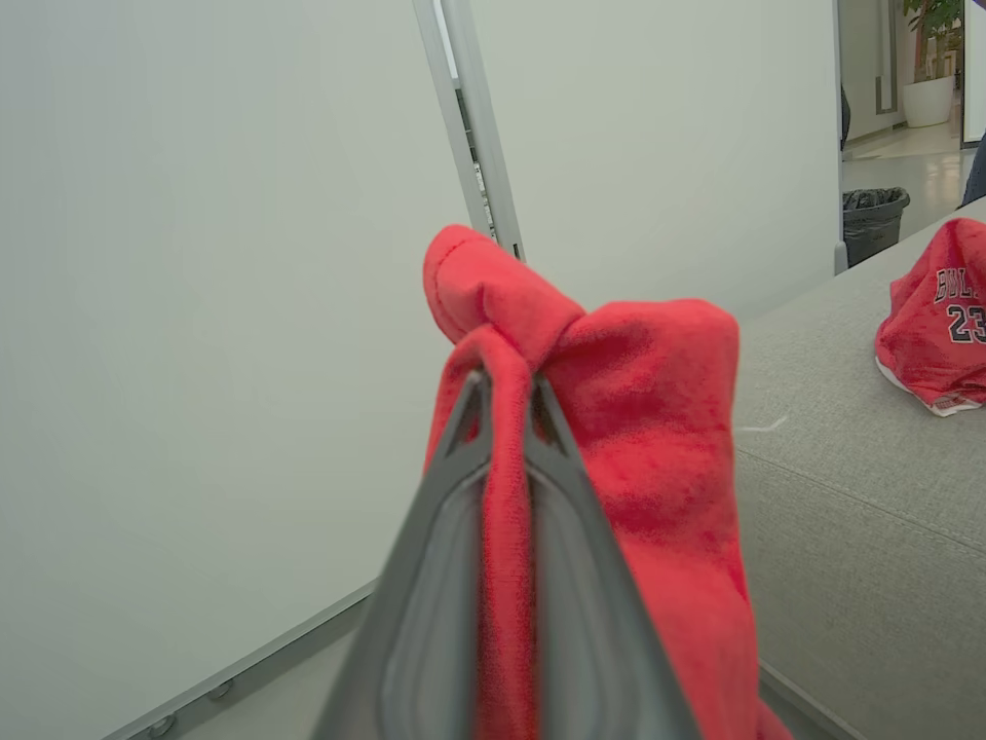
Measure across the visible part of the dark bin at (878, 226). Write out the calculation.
Actual size: about 15.0 cm
Edges: (843, 227), (899, 226)
Size in the image = sqrt((899 - 843)^2 + (227 - 226)^2) = 56 px
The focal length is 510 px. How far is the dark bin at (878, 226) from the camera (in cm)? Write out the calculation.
Depth = focal length * actual size / size in the image = 510 * 15.0 / 56 = 136.6 cm
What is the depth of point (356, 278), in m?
0.69
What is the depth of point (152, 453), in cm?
59.6
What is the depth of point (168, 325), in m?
0.58
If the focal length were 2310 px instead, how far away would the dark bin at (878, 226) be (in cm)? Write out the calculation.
Depth = focal length * actual size / size in the image = 2310 * 15.0 / 56 = 618.8 cm
